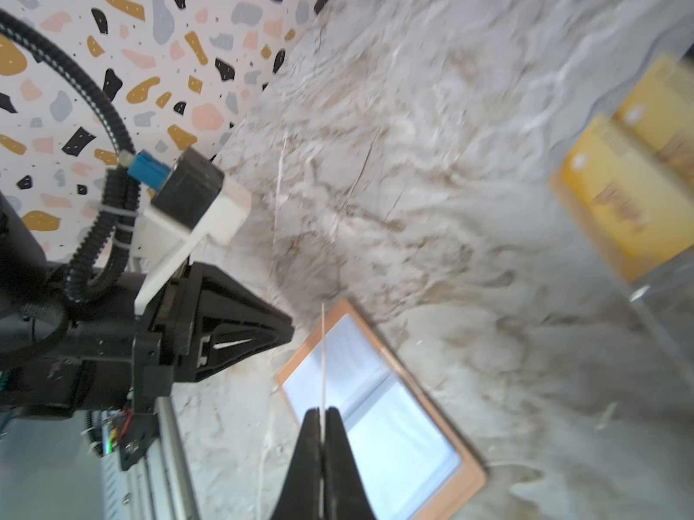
Measured point to point, the spot at column 550, row 338 and the card at column 322, row 360 are 0.174 meters apart.
Measured point to point, the spot at column 197, row 178 and the spot at column 555, row 196 are 0.249 meters apart.
Measured point to point, the spot at column 243, row 153 and the spot at column 627, row 119 are 0.478 meters apart.
Measured point to point, the spot at column 181, row 47 and the spot at column 380, row 89 are 0.391 meters apart.
The card at column 322, row 360 lies at roughly 0.271 meters from the camera.
The camera's distance to the spot at column 380, row 89 comes out to 0.380 meters.
Given the spot at column 627, row 119 and the spot at column 555, row 196, the farther one from the lens is the spot at column 555, row 196.
